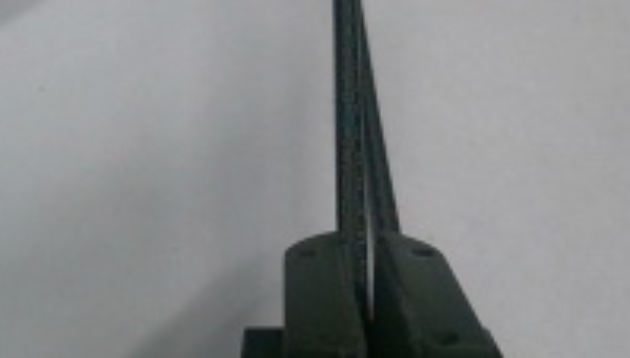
Question: Estimate the camera's range to the surface at x=277, y=58. Answer in a sentence.
Answer: Its depth is about 16.8 centimetres.

Question: depth check: the surface at x=71, y=321 vs the surface at x=166, y=125, which is farther
Answer in a sentence.
Answer: The surface at x=166, y=125, it's more distant.

Question: From where the camera stands, is the surface at x=599, y=96 or the surface at x=144, y=245 closer? Tell me briefly.
Answer: Going with the surface at x=144, y=245.

